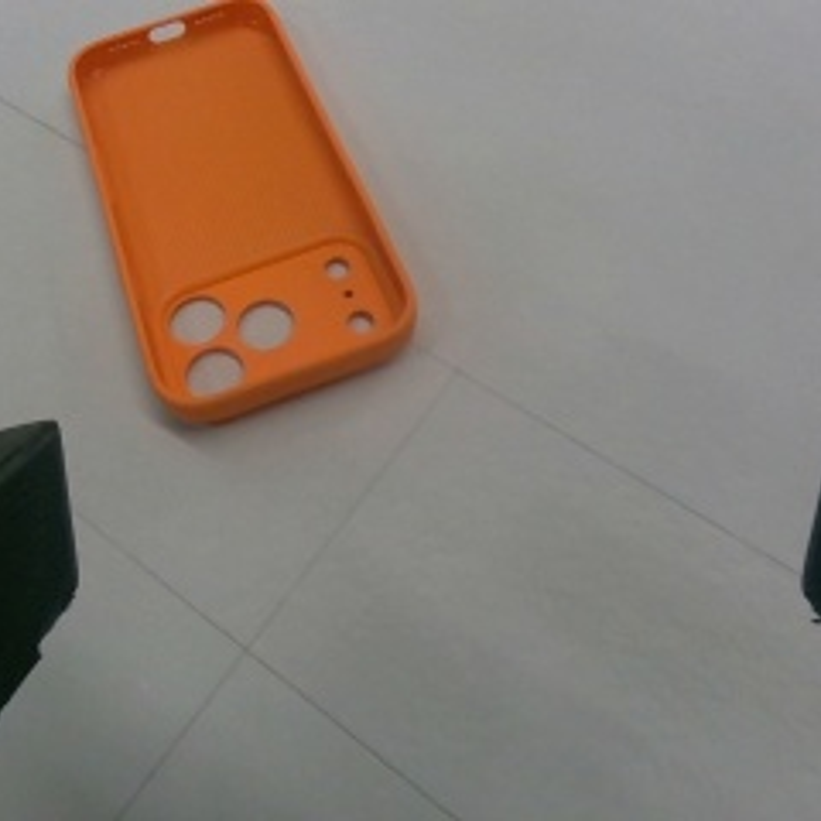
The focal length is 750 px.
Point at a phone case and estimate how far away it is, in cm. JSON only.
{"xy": [237, 206], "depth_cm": 23.5}
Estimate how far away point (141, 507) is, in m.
0.199
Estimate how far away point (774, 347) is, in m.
0.206
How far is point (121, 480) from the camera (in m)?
0.203
